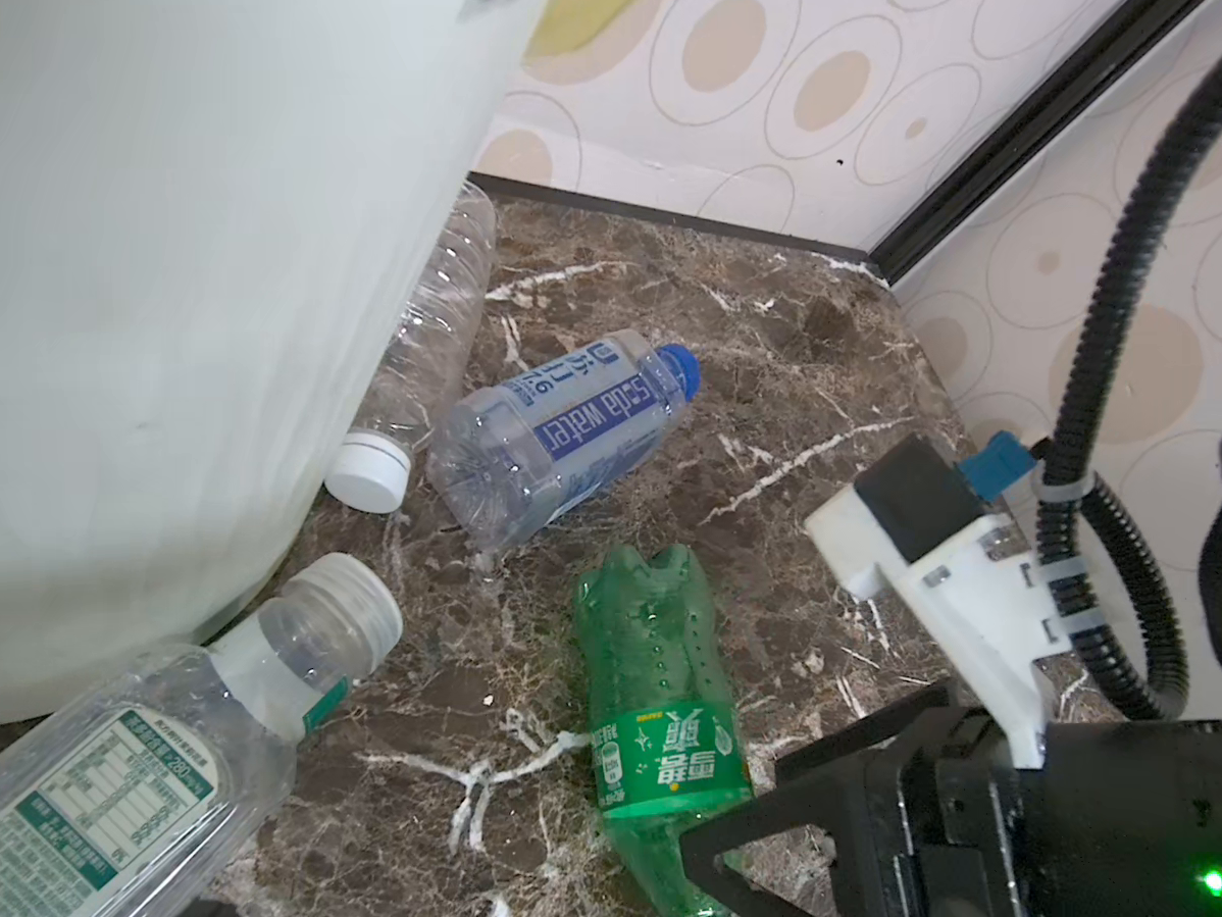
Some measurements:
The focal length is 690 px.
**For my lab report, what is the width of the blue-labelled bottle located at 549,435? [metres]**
Around 0.057 metres across.

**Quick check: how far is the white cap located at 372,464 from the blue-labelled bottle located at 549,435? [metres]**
0.072 metres

